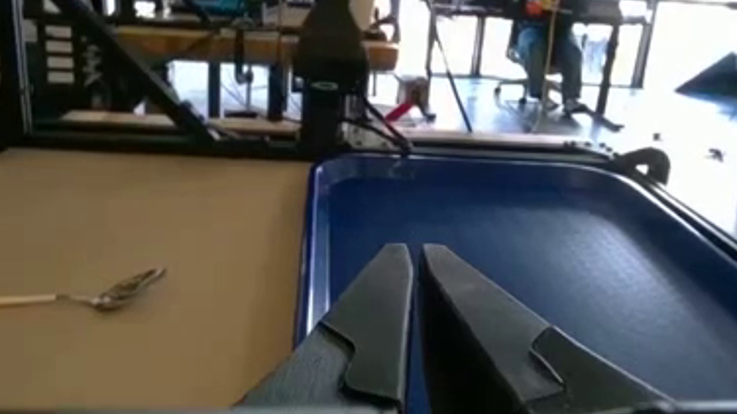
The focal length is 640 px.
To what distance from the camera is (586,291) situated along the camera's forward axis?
526 mm

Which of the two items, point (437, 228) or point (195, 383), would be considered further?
point (437, 228)

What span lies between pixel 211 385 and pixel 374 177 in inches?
15.73

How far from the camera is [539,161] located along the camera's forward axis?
2.576 feet

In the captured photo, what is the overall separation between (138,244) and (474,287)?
1.633 feet

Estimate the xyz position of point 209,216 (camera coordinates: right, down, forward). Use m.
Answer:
(-0.150, 0.009, 0.603)

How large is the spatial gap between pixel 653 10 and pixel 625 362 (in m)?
5.37

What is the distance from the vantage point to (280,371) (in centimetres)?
6.5

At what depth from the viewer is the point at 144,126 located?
0.79 metres

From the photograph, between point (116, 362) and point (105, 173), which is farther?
point (105, 173)

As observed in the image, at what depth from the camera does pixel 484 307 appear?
8.1 centimetres

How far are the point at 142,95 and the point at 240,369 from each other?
44.8cm

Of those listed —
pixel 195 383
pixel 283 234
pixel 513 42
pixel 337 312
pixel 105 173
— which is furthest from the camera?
pixel 513 42

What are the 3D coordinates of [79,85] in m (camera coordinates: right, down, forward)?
(-0.359, -0.151, 0.782)

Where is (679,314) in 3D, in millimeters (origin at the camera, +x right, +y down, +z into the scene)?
(241, 84, 499)

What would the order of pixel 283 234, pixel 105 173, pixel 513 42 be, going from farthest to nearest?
pixel 513 42 → pixel 105 173 → pixel 283 234

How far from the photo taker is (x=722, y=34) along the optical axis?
5138mm

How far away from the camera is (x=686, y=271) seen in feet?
1.88

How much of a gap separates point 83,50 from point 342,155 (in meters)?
0.34

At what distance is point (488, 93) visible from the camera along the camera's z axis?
209.69 inches

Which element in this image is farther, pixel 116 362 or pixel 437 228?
pixel 437 228

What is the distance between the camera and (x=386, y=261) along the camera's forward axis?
95 millimetres

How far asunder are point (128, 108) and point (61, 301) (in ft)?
1.43
